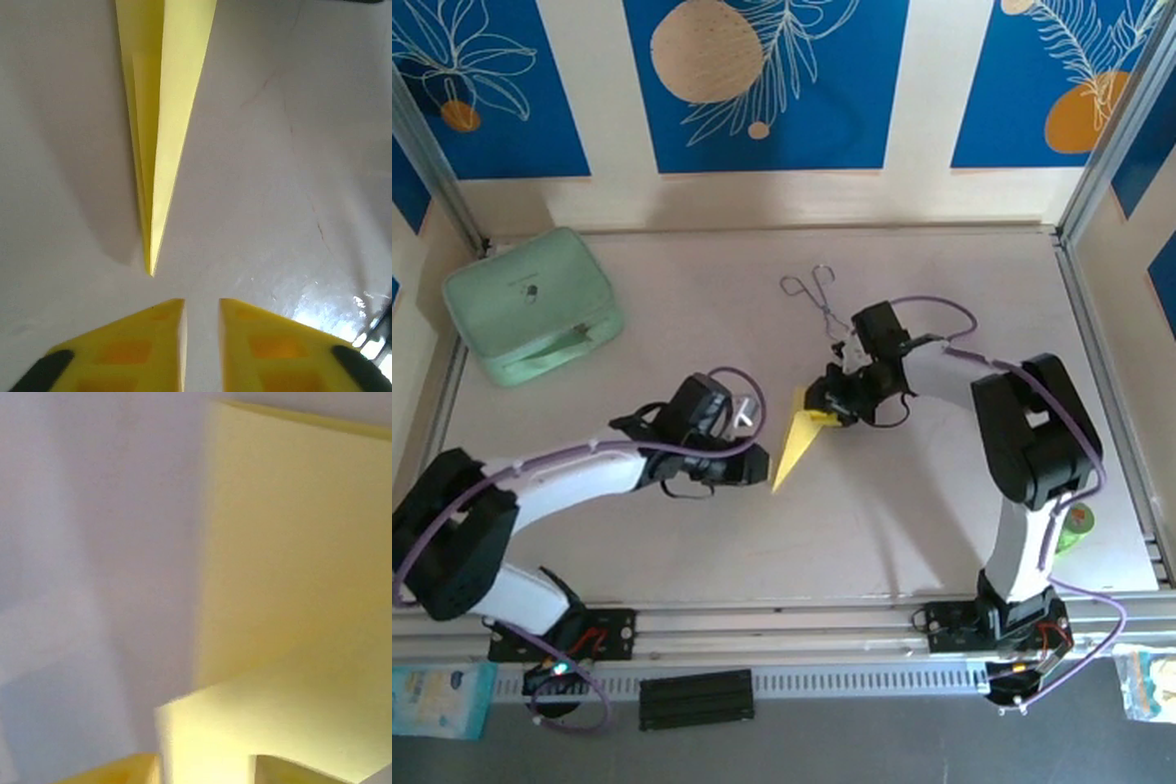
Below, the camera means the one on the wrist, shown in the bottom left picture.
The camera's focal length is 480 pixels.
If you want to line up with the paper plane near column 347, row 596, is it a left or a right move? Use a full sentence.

The paper plane near column 347, row 596 is positioned to the gripper's right.

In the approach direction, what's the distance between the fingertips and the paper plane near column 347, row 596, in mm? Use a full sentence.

Ignoring sideways offset, the paper plane near column 347, row 596 is ahead of the fingertips along the gripper's pointing direction by 20 millimetres.

